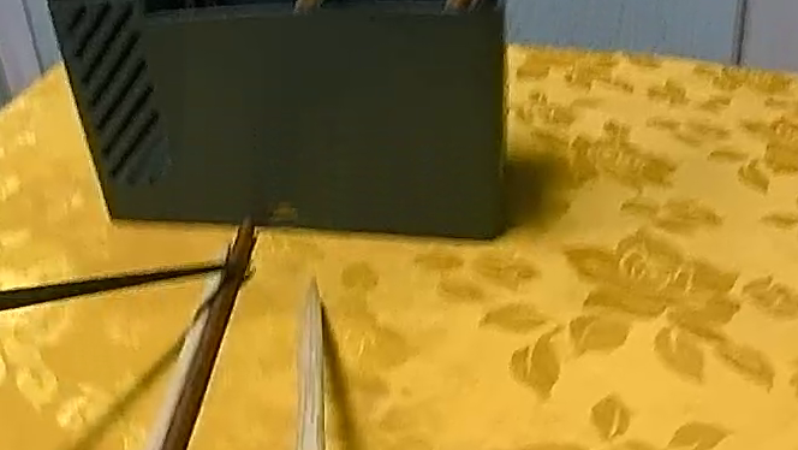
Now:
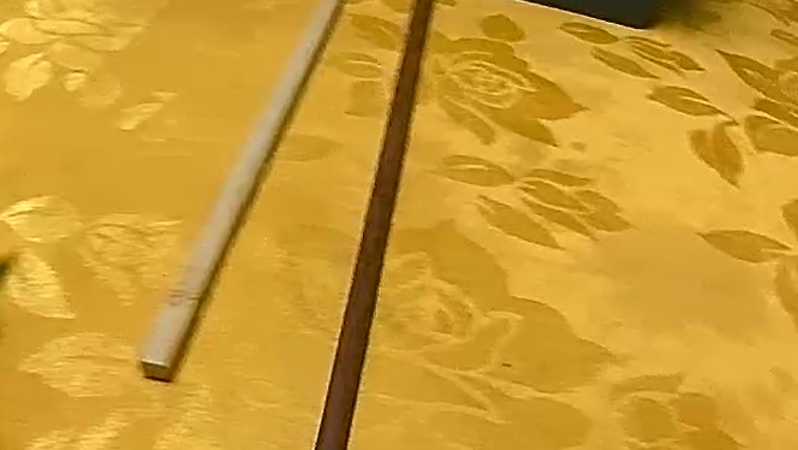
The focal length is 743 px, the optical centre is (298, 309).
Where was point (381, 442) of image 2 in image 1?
out of view
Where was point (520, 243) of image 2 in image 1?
out of view
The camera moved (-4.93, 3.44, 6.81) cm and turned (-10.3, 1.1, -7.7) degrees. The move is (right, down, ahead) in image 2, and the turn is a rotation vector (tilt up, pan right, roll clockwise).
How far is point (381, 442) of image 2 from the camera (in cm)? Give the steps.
In image 1: out of view, so can't triangulate
Depth ≈ 14.1 cm
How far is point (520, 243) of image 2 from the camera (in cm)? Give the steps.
In image 1: out of view, so can't triangulate
Depth ≈ 17.7 cm
